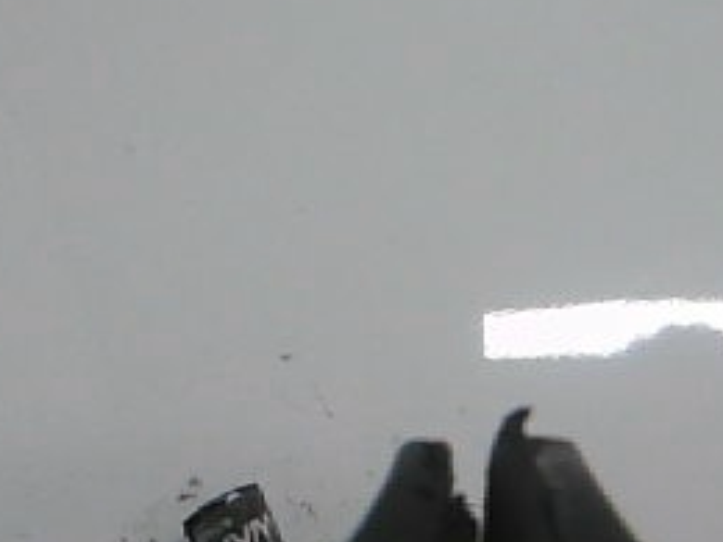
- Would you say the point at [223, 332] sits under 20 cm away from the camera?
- No.
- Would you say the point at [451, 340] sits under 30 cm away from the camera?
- No.
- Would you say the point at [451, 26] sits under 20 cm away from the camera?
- No.
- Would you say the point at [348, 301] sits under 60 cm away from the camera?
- Yes.
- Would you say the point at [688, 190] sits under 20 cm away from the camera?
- No.
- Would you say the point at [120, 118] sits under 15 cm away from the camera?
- No.
